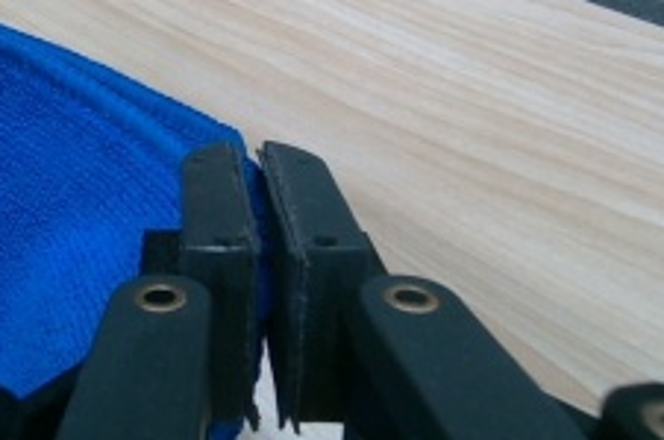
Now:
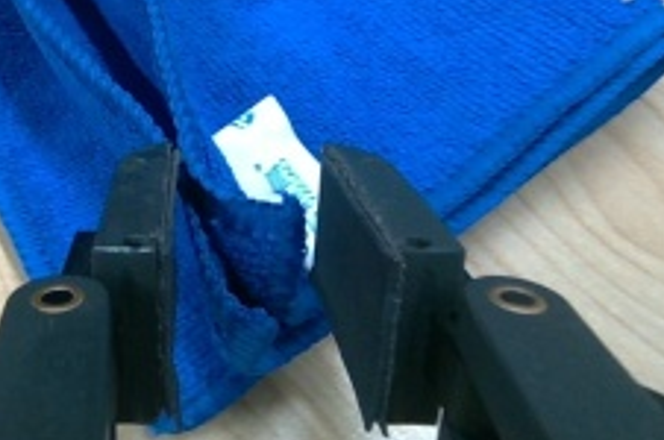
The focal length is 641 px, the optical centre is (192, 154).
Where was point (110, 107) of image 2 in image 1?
moved
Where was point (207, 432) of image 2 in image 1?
out of view
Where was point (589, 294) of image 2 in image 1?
out of view
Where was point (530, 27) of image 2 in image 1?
out of view
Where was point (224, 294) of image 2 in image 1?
moved
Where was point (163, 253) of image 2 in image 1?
on the gripper
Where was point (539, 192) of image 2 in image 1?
out of view
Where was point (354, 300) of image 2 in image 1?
on the gripper
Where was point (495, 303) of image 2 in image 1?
on the gripper
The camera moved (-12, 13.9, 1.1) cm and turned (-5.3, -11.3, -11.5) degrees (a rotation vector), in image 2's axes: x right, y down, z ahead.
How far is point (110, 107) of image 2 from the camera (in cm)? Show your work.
Same point in image 1: it moved, so can't triangulate
Depth by eye ≈ 11.6 cm
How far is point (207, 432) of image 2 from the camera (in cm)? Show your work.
Same point in image 1: out of view, so can't triangulate
Depth by eye ≈ 11.8 cm
